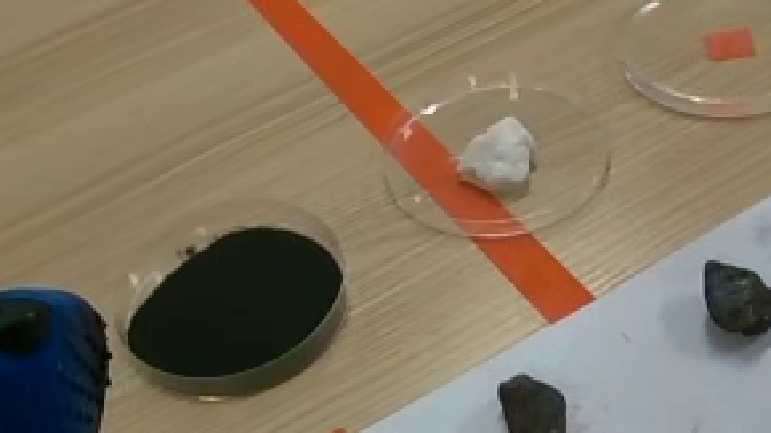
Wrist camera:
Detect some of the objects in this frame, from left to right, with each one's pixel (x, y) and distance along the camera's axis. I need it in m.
petri dish: [237, 298]; 0.395 m
black powder: [243, 301]; 0.394 m
white cotton piece: [503, 155]; 0.416 m
petri dish: [572, 144]; 0.432 m
red plastic brick: [727, 43]; 0.459 m

